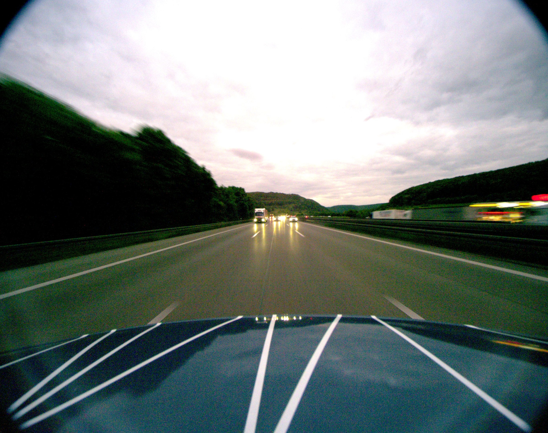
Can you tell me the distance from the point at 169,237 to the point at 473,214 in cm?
4704

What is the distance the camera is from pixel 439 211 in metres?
39.3

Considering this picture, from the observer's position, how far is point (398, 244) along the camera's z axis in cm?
1007

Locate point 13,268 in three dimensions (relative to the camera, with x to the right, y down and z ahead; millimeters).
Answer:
(-9130, 1727, 6714)

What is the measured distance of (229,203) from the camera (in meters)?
52.9

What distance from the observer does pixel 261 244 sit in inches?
447

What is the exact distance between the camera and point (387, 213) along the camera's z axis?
5855 centimetres

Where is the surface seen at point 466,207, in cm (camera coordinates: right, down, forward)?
(3333, -196, 3358)

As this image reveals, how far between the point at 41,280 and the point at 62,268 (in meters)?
1.69

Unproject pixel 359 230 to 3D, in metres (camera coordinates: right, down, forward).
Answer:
(7.58, 1.11, 17.35)

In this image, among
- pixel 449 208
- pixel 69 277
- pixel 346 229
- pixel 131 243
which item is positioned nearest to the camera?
pixel 69 277

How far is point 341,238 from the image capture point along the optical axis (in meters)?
13.2

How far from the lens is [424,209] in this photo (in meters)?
43.4

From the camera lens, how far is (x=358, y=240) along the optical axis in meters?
12.1

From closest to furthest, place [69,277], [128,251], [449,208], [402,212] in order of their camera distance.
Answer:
[69,277], [128,251], [449,208], [402,212]

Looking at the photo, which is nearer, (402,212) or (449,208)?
(449,208)

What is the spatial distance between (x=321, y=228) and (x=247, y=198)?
164 ft

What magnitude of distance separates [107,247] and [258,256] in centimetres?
1120

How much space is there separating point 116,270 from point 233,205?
49.0 m

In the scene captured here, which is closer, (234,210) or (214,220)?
(214,220)

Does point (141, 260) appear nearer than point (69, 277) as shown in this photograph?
No

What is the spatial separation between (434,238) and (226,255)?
9521 millimetres

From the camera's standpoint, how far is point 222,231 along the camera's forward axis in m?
22.1
